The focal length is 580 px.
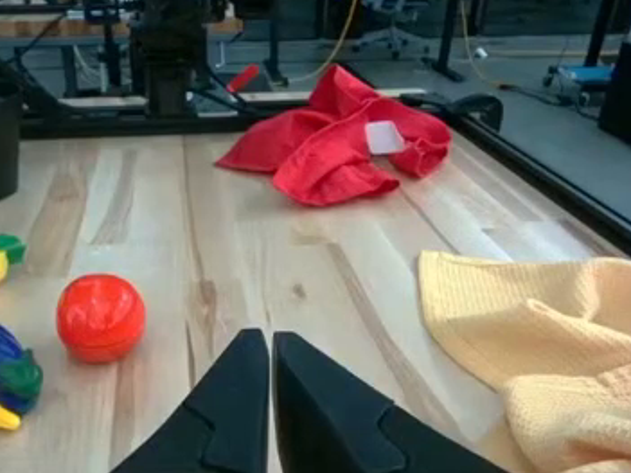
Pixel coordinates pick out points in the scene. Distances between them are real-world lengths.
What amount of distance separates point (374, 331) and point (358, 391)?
319 millimetres

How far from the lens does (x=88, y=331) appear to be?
325 millimetres

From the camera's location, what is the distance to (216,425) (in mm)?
68

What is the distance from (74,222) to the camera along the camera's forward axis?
50.2 cm

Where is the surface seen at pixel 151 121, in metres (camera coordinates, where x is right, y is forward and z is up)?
(-0.205, 0.716, 0.144)

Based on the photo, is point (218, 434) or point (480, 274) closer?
point (218, 434)

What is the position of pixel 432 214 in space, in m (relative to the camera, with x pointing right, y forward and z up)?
(0.104, 0.562, 0.019)

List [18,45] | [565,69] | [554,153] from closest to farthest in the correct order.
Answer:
[18,45] < [554,153] < [565,69]

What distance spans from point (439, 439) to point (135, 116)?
739 millimetres

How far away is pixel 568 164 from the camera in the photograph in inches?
124.79

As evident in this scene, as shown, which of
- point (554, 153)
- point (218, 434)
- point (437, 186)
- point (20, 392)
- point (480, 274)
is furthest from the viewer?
point (554, 153)

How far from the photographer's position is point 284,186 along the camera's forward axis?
1.800ft

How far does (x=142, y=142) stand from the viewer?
691mm

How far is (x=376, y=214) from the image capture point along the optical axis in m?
0.56

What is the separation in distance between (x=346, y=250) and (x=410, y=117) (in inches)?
10.46

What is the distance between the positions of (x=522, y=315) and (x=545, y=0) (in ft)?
17.46

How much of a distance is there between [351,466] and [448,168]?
62.2 cm

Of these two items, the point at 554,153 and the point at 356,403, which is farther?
the point at 554,153

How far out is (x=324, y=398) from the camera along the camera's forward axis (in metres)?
0.08

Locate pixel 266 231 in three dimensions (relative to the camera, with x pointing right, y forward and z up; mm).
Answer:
(-44, 512, 5)

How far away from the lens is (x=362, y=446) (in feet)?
0.22

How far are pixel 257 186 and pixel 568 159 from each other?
9.826 ft

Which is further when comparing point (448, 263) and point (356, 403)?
point (448, 263)
